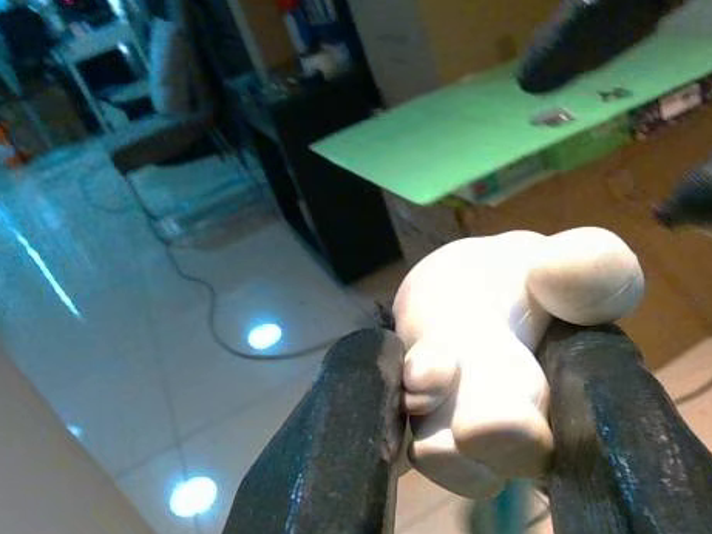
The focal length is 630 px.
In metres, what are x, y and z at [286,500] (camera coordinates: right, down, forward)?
(-0.007, 0.023, 0.060)

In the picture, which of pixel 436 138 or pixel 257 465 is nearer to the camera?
pixel 257 465

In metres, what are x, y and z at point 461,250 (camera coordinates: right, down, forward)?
(0.020, -0.003, 0.119)

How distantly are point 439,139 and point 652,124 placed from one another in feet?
0.956

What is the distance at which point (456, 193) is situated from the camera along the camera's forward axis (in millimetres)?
757

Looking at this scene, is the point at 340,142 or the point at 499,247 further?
the point at 340,142

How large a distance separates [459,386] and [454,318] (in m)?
0.013

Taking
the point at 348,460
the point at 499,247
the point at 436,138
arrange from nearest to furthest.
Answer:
the point at 348,460, the point at 499,247, the point at 436,138

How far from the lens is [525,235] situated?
0.116 meters

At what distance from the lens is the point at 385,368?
8.7 centimetres

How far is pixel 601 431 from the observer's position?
0.065 metres

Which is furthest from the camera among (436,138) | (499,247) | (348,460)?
(436,138)

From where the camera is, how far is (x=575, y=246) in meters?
0.090

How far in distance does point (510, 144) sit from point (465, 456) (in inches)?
30.74

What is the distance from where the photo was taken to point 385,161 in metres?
0.893

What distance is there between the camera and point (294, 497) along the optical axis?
0.060 metres

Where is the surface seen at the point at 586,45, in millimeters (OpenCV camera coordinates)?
(75, -72, 201)

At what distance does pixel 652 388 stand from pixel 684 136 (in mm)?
964

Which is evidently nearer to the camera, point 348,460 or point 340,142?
point 348,460

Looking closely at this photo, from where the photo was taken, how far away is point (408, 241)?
1070mm

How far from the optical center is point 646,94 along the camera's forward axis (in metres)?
0.819

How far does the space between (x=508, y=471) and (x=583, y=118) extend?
0.821 metres
